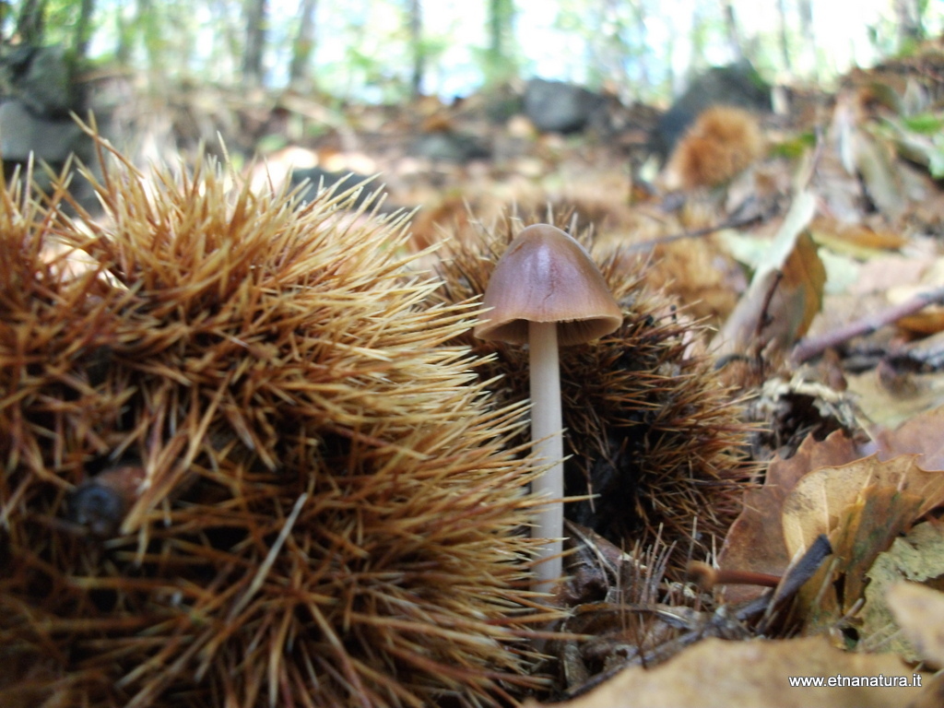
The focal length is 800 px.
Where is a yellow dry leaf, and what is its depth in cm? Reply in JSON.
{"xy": [855, 239], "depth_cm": 27.8}
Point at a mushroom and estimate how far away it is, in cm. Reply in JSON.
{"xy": [547, 320], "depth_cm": 11.6}
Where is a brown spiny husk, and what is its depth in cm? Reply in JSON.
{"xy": [626, 407], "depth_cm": 14.1}
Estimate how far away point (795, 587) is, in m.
0.11
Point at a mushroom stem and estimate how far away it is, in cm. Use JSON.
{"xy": [547, 448], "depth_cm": 12.7}
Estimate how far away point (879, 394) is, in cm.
18.3
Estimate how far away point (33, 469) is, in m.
0.09
